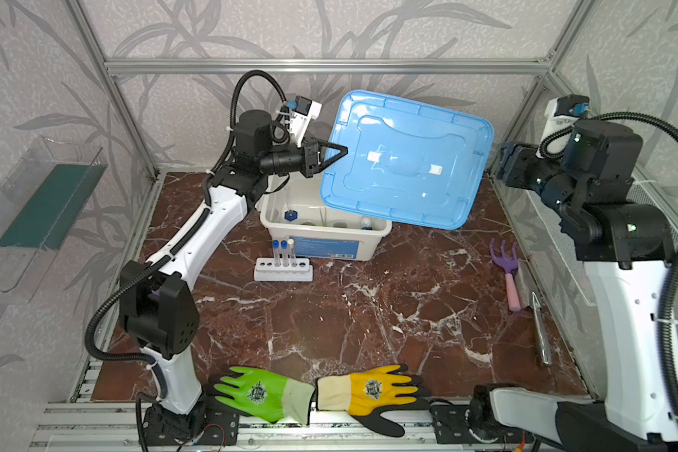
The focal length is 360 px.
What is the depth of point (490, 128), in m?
0.75
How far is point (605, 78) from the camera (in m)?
0.83
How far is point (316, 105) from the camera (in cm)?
67.6
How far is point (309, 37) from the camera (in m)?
0.94
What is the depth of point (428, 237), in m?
1.07
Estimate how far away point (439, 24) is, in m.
0.92
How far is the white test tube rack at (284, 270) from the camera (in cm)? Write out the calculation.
Edges: (254, 270), (314, 270)
Real span: about 16.3 cm
Span in pixels = 314 - 254 = 60 px
Depth = focal length * real span / span in pixels = 360 * 16.3 / 60 = 97.8 cm
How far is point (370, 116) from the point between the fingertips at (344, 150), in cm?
8.5
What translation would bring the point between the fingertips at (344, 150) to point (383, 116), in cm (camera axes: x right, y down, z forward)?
7.8, -6.6, -1.4
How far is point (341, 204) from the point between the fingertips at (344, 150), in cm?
11.5
